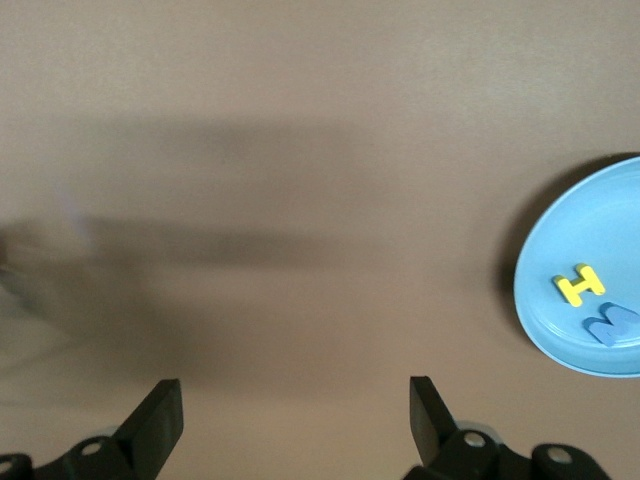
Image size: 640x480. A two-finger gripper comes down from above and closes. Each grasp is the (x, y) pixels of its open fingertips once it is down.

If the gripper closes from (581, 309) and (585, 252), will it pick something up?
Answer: Yes

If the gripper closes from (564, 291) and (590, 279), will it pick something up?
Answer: No

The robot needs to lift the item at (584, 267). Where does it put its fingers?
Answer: [[547, 297], [607, 267]]

